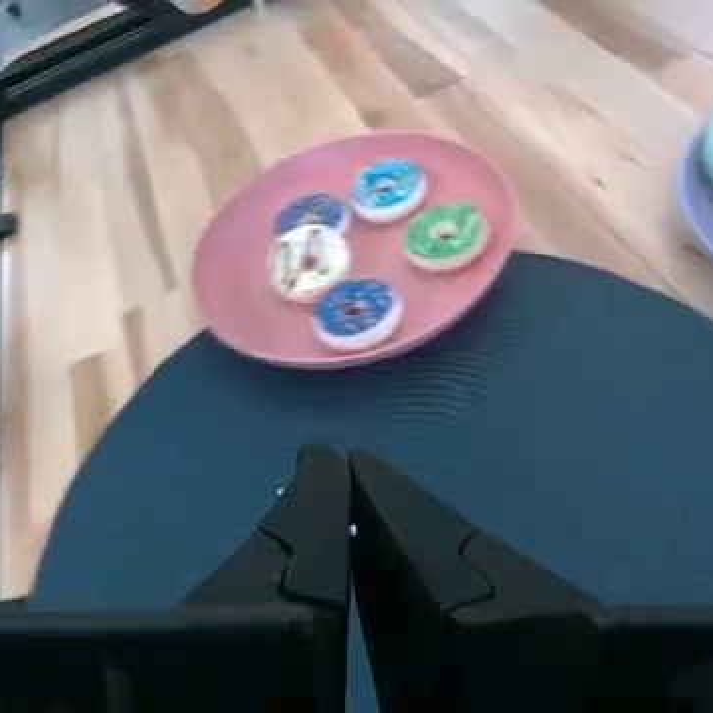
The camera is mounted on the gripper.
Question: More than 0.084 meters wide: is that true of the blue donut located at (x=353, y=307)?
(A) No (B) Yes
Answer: A

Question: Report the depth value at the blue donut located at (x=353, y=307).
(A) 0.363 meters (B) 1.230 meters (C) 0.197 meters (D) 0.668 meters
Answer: A

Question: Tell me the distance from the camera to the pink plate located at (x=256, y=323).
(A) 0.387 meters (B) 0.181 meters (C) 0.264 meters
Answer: A

